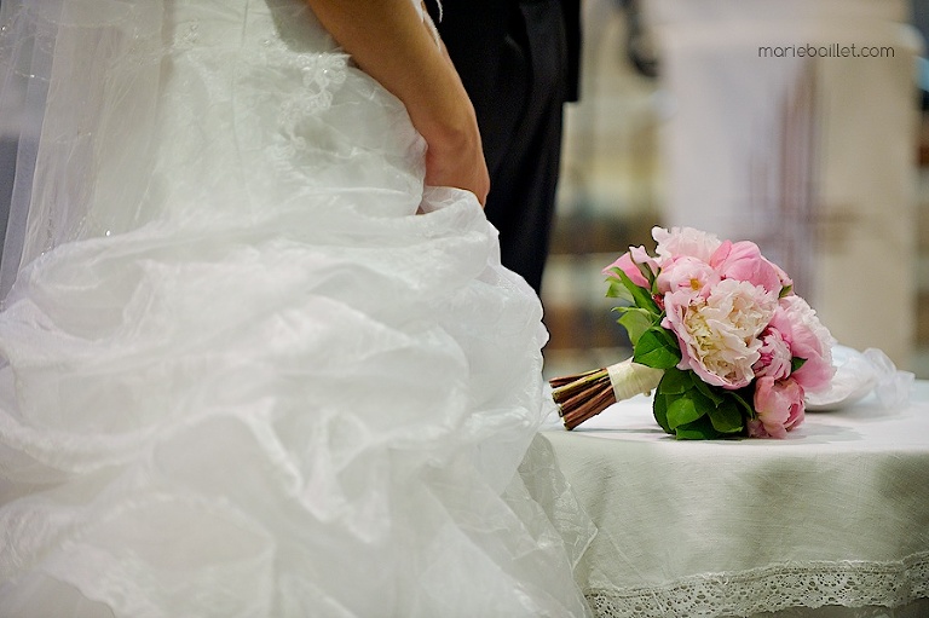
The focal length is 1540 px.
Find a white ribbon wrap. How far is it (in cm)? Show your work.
Pixel: (633, 379)
Opposite edges: (610, 380), (661, 377)
Size in the image = √((661 − 610)² + (380 − 377)²) = 51 px
True size ≈ 5.3 cm
Distance = focal length × true size / size in the image = 1540 × 5.3 / 51 = 160.0 cm
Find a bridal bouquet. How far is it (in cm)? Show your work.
Pixel: (708, 341)
Opposite edges: (553, 380), (829, 348)
Size in the image = √((829 − 553)² + (380 − 348)²) = 278 px
True size ≈ 28.0 cm
Distance = focal length × true size / size in the image = 1540 × 28.0 / 278 = 155.1 cm
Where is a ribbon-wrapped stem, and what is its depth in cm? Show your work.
Pixel: (601, 390)
Opposite edges: (557, 403), (662, 370)
Size in the image = √((662 − 557)² + (403 − 370)²) = 110 px
True size ≈ 11.5 cm
Distance = focal length × true size / size in the image = 1540 × 11.5 / 110 = 161.0 cm
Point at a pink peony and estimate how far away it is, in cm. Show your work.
Pixel: (720, 330)
Opposite edges: (702, 379), (739, 281)
Size in the image = √((739 − 702)² + (379 − 281)²) = 105 px
True size ≈ 10.4 cm
Distance = focal length × true size / size in the image = 1540 × 10.4 / 105 = 152.5 cm
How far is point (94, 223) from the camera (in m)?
1.400
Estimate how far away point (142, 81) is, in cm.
141.2
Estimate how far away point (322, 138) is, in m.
1.403
